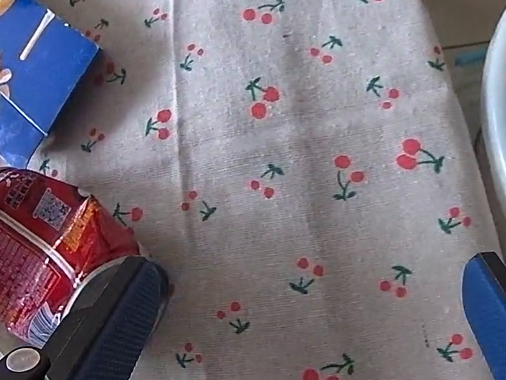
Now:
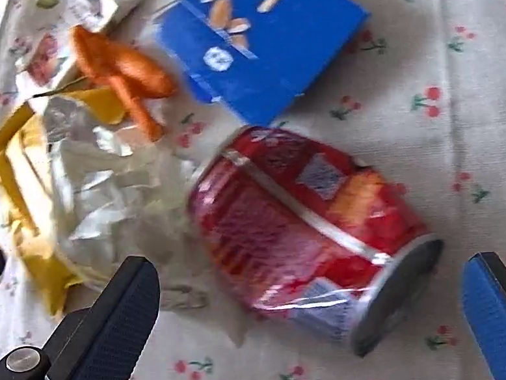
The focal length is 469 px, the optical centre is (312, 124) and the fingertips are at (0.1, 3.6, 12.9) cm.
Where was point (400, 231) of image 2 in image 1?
[97, 256]
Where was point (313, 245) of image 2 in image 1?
[45, 273]
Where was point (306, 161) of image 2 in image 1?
[39, 196]
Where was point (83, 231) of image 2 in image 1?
out of view
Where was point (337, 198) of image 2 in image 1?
[64, 228]
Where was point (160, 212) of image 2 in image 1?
out of view
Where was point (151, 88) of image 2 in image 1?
out of view
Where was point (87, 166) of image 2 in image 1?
out of view
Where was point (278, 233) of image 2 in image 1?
[22, 264]
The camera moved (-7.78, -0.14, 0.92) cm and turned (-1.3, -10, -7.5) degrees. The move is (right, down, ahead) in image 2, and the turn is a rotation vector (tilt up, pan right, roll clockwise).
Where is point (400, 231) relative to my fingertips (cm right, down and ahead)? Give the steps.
In image 1: (97, 256)
Lens distortion: too large to triangulate
Estimated depth ≈ 14.1 cm
Right of the camera = (x - centre x) × depth / focal length = (400 - 312) × 14.1 / 469 = 2.6 cm
Down from the camera = (y - centre y) × depth / focal length = (231 - 124) × 14.1 / 469 = 3.2 cm
From the fingertips = (right, down, depth) - fingertips = (2.6, 3.2, 14.1) - (0.1, 3.6, 12.9) = (2.5, -0.4, 1.2) cm
Would closing now pinch that exact spot? maybe
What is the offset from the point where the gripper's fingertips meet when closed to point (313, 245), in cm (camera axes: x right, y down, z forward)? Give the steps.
In image 1: (45, 273)
Lens distortion: too large to triangulate
Estimated depth ≈ 15.1 cm
Right of the camera = (x - centre x) × depth / focal length = (313 - 312) × 15.1 / 469 = 0.0 cm
Down from the camera = (y - centre y) × depth / focal length = (245 - 124) × 15.1 / 469 = 3.9 cm
From the fingertips = (right, down, depth) - fingertips = (0.0, 3.9, 15.1) - (0.1, 3.6, 12.9) = (-0.1, 0.3, 2.2) cm
Would closing now pinch that exact spot? no
